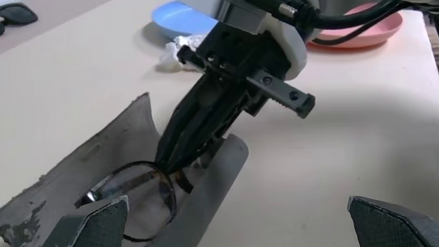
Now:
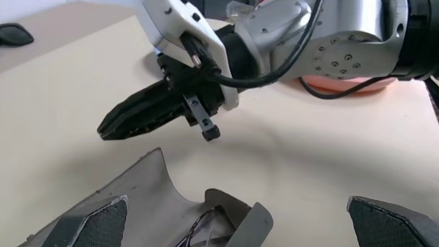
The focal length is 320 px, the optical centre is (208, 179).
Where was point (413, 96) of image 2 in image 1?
[414, 49]
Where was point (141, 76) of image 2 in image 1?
[141, 45]
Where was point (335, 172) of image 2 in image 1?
[327, 123]
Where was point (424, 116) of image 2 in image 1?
[424, 67]
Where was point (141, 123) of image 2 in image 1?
moved
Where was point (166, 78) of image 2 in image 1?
moved
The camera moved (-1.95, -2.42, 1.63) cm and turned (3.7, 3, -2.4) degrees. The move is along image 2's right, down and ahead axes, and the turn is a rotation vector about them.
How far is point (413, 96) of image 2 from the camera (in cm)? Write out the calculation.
Same point in image 1: (414, 49)
Lens distortion: too large to triangulate
Depth by eye: about 45.5 cm
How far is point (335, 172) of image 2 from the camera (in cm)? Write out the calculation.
Same point in image 1: (327, 123)
Lens distortion: small
Corrected for the turn = (327, 123) rotated by (-3.7, -3, 2.4) degrees = (309, 149)
Shift in x = 309 - 335 = -26 px
Pixels from centre = 309 - 208 = 101 px
Depth = (focal length * move right - pixels from centre * move ahead) / shift = (320 * (-1.95) - 101 * 1.63) / (-26) = (-624 - 164.63) / (-26) = -788.63 / (-26) = 30.3 cm
